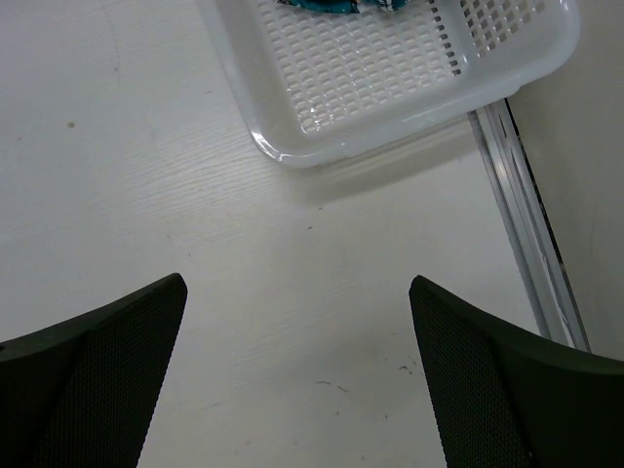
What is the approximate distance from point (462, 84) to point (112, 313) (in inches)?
14.84

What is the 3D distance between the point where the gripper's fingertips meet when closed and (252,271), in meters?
0.251

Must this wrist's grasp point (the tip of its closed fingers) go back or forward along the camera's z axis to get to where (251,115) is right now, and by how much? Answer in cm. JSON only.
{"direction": "forward", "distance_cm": 13.2}

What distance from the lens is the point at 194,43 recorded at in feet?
1.261

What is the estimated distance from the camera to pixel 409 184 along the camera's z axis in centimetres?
39.1

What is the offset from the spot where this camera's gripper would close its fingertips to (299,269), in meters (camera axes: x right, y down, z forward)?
(-0.007, 0.014, 0.244)

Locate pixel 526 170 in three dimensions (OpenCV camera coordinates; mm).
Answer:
(224, -73, 395)

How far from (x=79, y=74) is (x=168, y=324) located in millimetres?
372

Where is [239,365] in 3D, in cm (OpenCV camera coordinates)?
(-7.6, 13.1, 39.7)

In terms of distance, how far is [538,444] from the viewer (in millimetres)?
67

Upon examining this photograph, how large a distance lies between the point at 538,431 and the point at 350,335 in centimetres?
33.7

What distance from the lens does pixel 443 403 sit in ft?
0.371

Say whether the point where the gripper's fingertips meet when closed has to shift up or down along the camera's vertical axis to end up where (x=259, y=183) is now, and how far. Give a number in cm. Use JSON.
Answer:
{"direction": "up", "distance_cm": 7.4}

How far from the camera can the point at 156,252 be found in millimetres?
392

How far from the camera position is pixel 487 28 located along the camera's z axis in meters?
0.349

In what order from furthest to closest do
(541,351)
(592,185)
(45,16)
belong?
(45,16), (592,185), (541,351)

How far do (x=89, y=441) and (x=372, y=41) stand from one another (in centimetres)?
40.3

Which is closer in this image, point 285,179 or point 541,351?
point 541,351

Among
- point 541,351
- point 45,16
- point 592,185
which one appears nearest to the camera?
point 541,351

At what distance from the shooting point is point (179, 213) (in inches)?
15.40

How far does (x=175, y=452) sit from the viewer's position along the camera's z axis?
0.401 m

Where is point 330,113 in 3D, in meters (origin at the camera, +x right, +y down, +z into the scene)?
(0.018, -0.128, 0.386)

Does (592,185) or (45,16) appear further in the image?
(45,16)

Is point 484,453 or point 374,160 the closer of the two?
point 484,453

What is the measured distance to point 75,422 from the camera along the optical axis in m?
0.081

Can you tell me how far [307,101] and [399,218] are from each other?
151mm

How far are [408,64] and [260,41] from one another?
0.493ft
